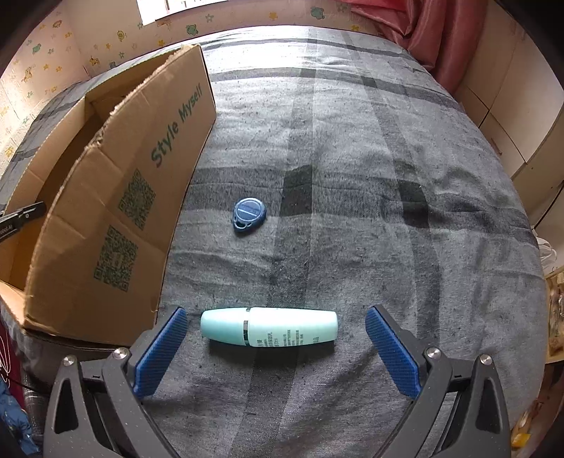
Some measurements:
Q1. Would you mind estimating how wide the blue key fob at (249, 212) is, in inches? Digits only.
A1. 1.1

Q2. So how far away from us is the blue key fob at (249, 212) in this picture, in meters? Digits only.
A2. 0.177

